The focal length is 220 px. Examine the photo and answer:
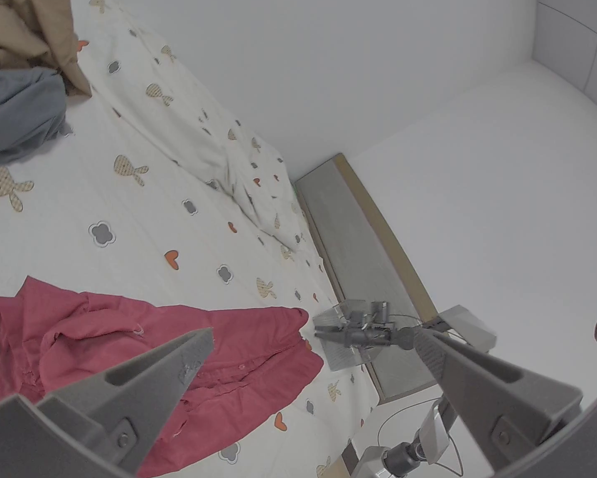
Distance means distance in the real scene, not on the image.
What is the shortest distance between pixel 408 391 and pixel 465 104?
194.9 centimetres

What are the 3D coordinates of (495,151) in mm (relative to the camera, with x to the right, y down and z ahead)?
(1298, -571, 1033)

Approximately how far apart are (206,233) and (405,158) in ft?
4.53

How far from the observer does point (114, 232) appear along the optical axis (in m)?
0.30

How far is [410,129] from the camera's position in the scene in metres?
1.39

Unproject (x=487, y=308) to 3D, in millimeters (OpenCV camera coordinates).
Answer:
(967, 373, 860)

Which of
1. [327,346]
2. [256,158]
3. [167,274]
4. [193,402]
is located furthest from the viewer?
[256,158]

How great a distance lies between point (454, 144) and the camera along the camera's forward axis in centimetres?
119.0

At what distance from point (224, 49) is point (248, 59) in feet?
0.37

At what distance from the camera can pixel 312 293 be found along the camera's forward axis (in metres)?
0.89

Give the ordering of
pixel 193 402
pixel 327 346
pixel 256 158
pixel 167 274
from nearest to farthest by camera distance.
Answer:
pixel 193 402
pixel 167 274
pixel 327 346
pixel 256 158

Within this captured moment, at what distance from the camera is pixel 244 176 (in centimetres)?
72.1

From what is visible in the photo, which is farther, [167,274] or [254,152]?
[254,152]

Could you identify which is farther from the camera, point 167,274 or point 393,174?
point 393,174

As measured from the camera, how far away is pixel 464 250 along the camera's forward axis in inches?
39.70

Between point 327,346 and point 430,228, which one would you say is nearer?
point 327,346

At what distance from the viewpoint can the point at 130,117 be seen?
423 mm

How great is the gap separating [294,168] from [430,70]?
1145 mm

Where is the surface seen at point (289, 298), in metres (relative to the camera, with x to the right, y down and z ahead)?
(-0.030, 0.199, 0.715)

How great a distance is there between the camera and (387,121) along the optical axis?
4.336 ft

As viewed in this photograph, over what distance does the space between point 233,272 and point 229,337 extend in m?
0.18

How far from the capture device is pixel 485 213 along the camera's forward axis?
994 mm

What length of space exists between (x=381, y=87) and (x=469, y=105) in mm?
830
